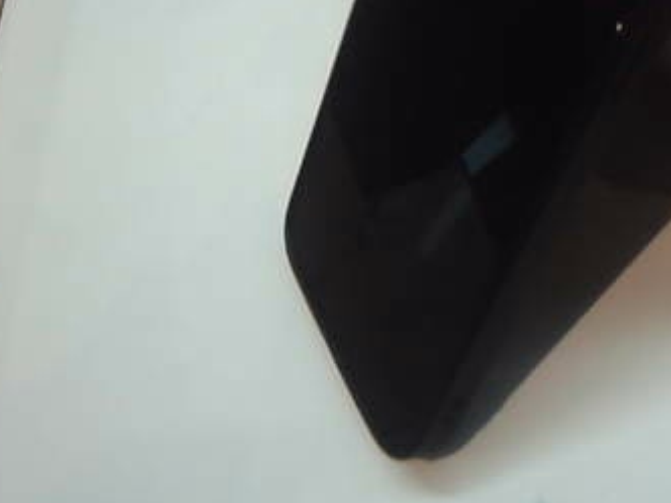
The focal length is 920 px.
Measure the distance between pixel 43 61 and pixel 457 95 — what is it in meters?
0.27

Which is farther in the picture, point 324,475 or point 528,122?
point 324,475

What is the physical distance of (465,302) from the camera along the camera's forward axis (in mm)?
175

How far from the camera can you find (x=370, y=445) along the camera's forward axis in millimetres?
219

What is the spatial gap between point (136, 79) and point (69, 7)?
0.250ft

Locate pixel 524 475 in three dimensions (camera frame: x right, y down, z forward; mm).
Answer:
(39, 46, 189)

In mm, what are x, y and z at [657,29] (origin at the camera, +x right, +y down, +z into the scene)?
(49, -34, 135)

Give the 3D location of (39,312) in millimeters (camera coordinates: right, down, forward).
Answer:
(-103, 21, 337)

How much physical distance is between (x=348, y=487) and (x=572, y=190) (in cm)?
10.0

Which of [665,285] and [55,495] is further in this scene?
[55,495]

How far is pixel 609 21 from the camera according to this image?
5.42 inches

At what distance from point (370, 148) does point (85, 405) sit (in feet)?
0.49

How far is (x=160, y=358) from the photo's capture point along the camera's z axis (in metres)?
0.28

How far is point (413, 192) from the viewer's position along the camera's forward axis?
0.615 ft

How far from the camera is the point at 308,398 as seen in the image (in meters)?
0.24

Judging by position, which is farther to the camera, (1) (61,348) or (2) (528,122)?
(1) (61,348)

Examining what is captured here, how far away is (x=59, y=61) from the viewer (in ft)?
1.26

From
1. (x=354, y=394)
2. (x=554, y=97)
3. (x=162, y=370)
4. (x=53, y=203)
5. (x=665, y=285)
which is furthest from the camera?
(x=53, y=203)

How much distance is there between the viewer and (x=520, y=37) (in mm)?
155

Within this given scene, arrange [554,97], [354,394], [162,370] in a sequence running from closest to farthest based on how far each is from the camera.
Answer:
[554,97], [354,394], [162,370]

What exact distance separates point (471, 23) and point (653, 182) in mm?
50

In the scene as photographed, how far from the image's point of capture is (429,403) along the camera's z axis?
0.618 feet

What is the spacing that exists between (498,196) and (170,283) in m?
0.15
